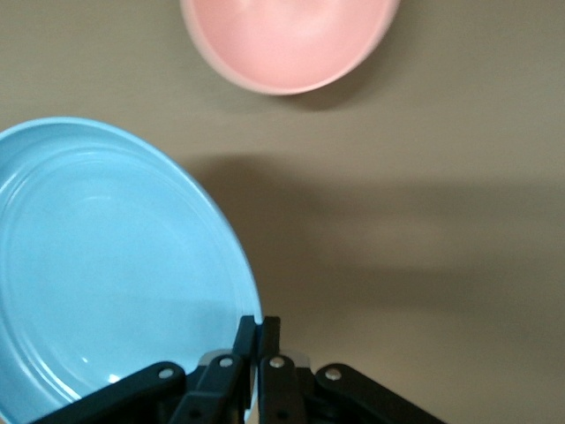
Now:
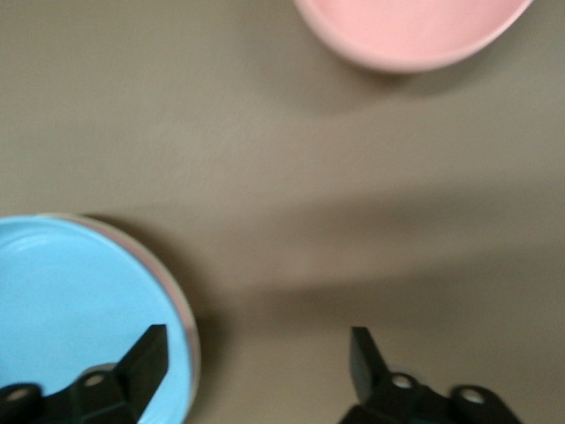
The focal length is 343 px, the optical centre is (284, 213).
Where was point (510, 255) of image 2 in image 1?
[365, 249]
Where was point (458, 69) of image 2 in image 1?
[346, 87]
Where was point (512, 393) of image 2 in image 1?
[351, 355]
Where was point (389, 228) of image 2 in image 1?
[272, 210]
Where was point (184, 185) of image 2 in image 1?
hidden
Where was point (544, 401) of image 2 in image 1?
[373, 365]
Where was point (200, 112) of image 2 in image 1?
[135, 89]
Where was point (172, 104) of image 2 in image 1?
[113, 79]
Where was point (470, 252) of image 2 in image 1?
[334, 240]
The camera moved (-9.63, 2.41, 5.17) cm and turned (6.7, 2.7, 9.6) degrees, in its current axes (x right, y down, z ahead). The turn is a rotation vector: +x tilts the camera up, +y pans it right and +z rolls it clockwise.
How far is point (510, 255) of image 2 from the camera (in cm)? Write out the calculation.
Match in image 1: (365, 249)
Lens distortion: small
Without the rotation = (365, 249) rotated by (-6.7, -2.7, -9.6) degrees = (358, 277)
Parallax in x = 358 - 510 = -152 px
Pixels from centre = 358 - 284 = 74 px
Depth = (focal length * move right - pixels from centre * move ahead) / parallax = (343 * (-9.63) - 74 * 5.17) / (-152) = (-3303.09 - 382.58) / (-152) = -3685.67 / (-152) = 24.2 cm
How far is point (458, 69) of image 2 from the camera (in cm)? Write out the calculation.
Match in image 1: (346, 87)
Lens distortion: small
Without the rotation = (346, 87) rotated by (-6.7, -2.7, -9.6) degrees = (310, 124)
Parallax in x = 310 - 458 = -148 px
Pixels from centre = 310 - 284 = 26 px
Depth = (focal length * move right - pixels from centre * move ahead) / parallax = (343 * (-9.63) - 26 * 5.17) / (-148) = (-3303.09 - 134.42) / (-148) = -3437.51 / (-148) = 23.2 cm
